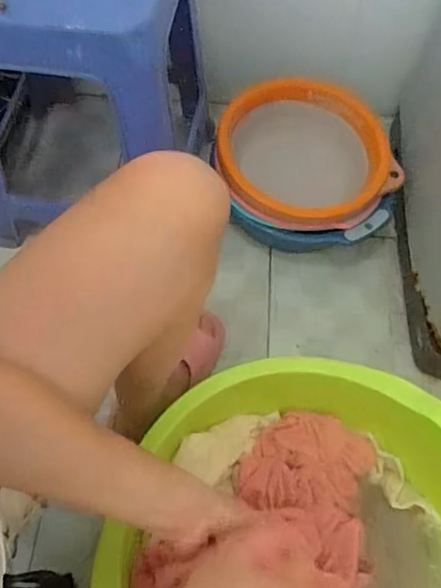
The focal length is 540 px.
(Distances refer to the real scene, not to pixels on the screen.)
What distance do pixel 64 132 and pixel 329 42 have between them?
0.538 metres

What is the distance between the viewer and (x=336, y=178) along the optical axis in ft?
3.471

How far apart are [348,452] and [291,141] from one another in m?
0.569

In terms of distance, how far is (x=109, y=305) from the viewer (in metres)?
0.438

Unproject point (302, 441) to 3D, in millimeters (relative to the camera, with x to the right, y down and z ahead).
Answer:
(105, 188, 738)

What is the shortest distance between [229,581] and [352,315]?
0.554 m

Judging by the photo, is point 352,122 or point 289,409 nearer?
point 289,409

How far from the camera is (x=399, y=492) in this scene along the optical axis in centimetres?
73.5

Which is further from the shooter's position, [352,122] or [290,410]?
[352,122]

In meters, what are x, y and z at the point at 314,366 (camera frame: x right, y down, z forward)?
(0.114, 0.085, 0.687)

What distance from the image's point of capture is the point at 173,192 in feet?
1.365

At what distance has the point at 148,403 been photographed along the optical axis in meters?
0.661

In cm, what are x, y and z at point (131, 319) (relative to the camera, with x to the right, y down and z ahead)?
(-7.4, 2.0, 44.4)

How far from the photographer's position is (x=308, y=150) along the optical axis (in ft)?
3.383

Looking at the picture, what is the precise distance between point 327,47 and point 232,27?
193 millimetres

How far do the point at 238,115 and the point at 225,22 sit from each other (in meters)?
0.196

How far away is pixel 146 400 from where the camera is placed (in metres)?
0.660

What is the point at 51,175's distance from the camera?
0.981 m

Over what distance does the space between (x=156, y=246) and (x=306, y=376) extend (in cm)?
33.8

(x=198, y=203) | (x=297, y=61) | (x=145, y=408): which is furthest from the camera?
(x=297, y=61)

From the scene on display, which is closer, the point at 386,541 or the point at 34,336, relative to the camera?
the point at 34,336

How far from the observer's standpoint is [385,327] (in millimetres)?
931

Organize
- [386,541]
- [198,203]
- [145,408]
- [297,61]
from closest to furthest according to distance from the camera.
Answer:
[198,203]
[145,408]
[386,541]
[297,61]
